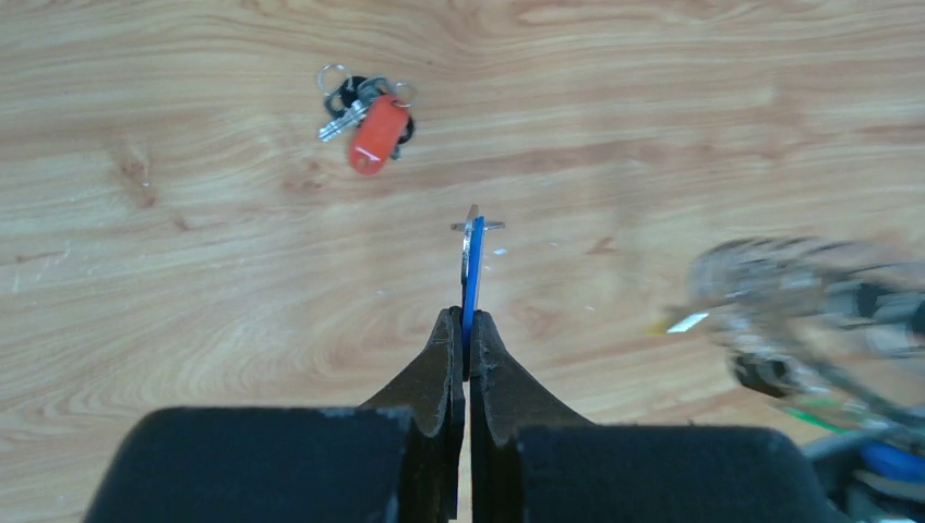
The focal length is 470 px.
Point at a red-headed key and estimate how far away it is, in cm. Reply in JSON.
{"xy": [376, 136], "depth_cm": 27.3}
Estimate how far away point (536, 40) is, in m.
0.303
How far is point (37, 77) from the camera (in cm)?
23.5
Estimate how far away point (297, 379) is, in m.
0.283
